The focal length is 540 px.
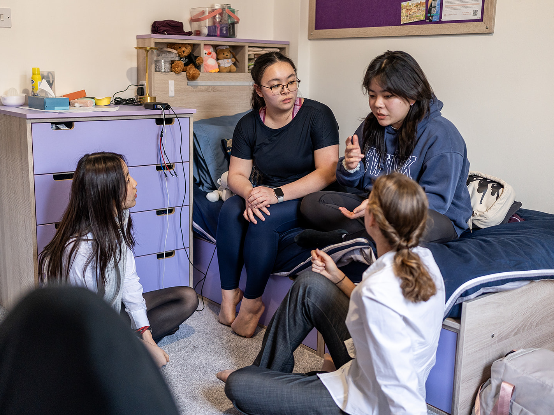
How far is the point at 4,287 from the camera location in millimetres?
2365

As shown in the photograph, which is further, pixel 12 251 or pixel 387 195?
pixel 12 251

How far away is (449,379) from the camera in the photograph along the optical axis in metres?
1.57

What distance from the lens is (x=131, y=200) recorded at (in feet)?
5.83

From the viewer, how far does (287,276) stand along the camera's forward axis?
2.05 meters

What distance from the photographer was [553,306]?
1748 mm

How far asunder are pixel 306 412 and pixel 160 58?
193 cm

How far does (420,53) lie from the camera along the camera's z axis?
8.27 ft

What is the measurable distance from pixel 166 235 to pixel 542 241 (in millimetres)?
1452

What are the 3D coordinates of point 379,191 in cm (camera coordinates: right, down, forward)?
(23, -4, 122)

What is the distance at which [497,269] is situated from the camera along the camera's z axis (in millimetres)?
1550

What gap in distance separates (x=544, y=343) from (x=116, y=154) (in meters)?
1.52

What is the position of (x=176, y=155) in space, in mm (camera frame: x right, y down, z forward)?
(-432, -224, 2330)

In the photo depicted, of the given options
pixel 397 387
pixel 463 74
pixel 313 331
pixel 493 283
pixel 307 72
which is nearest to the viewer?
pixel 397 387

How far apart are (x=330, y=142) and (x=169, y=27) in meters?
1.11

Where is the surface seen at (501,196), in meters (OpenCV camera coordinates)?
(0.81, -0.04, 1.99)

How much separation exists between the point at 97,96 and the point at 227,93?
0.69 m

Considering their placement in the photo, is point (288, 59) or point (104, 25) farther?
point (104, 25)

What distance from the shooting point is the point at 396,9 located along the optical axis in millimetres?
2568

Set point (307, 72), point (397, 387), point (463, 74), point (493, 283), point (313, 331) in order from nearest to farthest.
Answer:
1. point (397, 387)
2. point (493, 283)
3. point (313, 331)
4. point (463, 74)
5. point (307, 72)

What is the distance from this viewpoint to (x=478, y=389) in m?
1.60

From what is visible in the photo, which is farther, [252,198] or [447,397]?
[252,198]

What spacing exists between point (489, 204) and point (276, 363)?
1.01 meters
